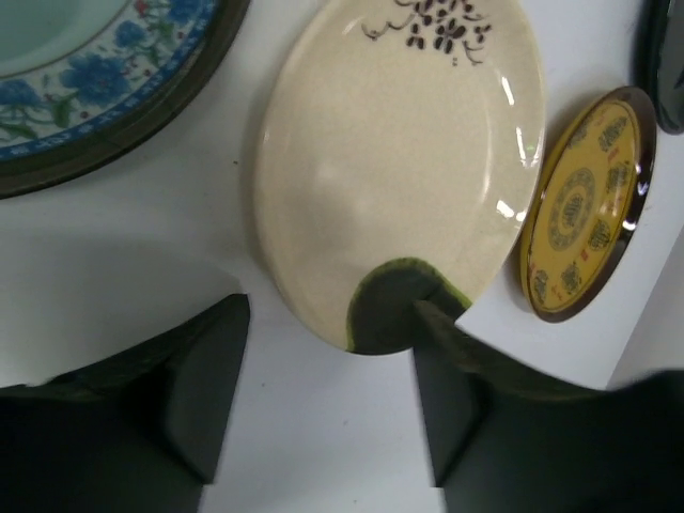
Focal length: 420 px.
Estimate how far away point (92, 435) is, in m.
0.061
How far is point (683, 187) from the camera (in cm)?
40.6
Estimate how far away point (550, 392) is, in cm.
6.7
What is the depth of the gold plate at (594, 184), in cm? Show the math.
Actual size ≈ 15.1 cm
Edge pixels: (550, 321), (625, 87)
Size in pixels = √((625 - 550)² + (321 - 87)²) = 246 px
Depth = focal length · actual size / size in pixels = 420 · 15.1 / 246 = 25.8 cm
